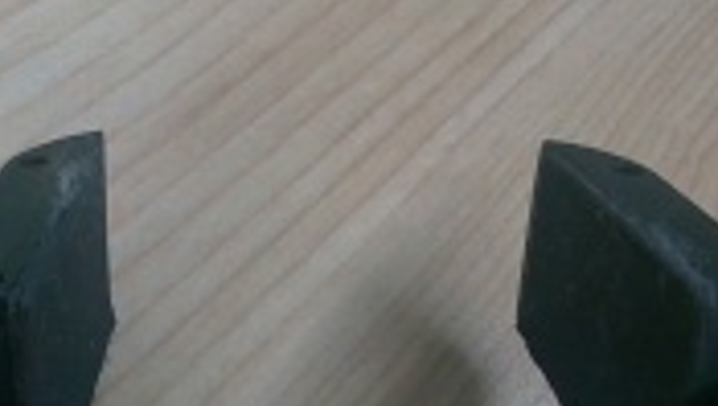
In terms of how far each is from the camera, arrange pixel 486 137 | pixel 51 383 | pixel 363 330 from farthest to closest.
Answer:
1. pixel 486 137
2. pixel 363 330
3. pixel 51 383

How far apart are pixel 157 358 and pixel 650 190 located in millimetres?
57

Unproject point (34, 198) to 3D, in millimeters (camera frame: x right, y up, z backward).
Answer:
(-30, 0, -78)

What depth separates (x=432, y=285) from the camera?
0.121 m

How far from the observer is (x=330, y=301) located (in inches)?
4.53

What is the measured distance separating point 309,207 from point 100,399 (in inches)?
1.50

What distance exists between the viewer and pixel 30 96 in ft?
0.383

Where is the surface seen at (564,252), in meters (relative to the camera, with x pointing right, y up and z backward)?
(0.020, -0.005, -0.093)

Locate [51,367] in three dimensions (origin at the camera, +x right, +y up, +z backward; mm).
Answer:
(-26, -14, -72)

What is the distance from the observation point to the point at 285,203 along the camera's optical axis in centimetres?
12.0

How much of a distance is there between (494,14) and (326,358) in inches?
2.69

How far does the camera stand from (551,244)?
0.314 feet

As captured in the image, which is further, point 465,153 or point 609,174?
point 465,153

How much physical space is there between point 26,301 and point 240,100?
0.210 ft

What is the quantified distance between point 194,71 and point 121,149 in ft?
0.057

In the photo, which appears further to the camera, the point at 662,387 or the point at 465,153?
the point at 465,153

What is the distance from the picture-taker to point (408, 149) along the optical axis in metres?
0.131

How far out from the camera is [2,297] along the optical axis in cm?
6.4

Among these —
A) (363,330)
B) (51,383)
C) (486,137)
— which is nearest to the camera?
(51,383)

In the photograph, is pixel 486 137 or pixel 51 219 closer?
pixel 51 219

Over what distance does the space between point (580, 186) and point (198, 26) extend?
66 mm

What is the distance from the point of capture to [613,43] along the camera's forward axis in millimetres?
154

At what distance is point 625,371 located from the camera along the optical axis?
8.3 cm
